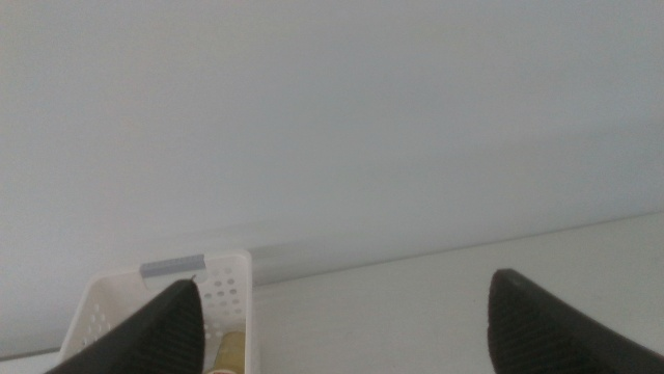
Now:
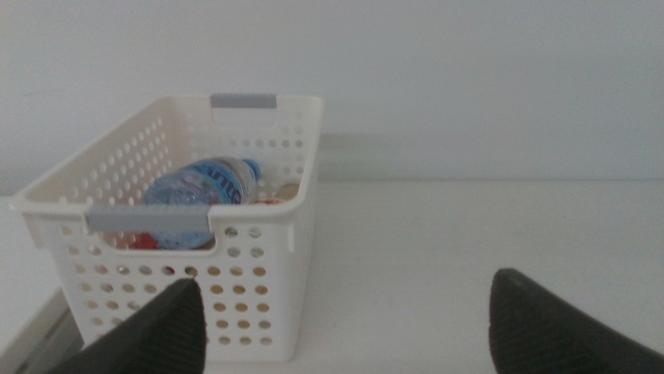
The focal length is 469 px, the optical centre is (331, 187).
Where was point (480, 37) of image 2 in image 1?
[382, 150]
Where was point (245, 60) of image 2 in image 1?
[166, 205]
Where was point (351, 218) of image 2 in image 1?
[291, 332]
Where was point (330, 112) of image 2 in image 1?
[256, 229]
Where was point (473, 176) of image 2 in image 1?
[394, 250]
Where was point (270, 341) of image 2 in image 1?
out of view
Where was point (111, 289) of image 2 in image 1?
out of view
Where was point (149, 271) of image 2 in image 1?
out of view
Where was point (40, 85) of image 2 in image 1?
out of view
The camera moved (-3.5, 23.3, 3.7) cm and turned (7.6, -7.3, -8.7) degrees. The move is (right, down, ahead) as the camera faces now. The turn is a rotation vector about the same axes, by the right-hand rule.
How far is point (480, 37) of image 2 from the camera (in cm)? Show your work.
In image 1: (382, 150)
Lens distortion: small
Corrected for the turn = (382, 150) rotated by (-7.6, 7.3, 8.7) degrees = (444, 225)
Parallax in y = 225 - 37 = 188 px
Pixels from centre = 225 - 187 = 38 px
Depth = (focal length × move down - pixels from centre × move ahead) / parallax = (469 × 23.3 - 38 × 3.7) / 188 = (10927.7 - 140.6) / 188 = 10787.1 / 188 = 57.4 cm
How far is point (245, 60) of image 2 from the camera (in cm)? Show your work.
In image 1: (166, 205)
Lens distortion: small
Corrected for the turn = (166, 205) rotated by (-7.6, 7.3, 8.7) degrees = (224, 246)
Parallax in y = 246 - 60 = 186 px
Pixels from centre = 246 - 187 = 59 px
Depth = (focal length × move down - pixels from centre × move ahead) / parallax = (469 × 23.3 - 59 × 3.7) / 186 = (10927.7 - 218.3) / 186 = 10709.4 / 186 = 57.6 cm
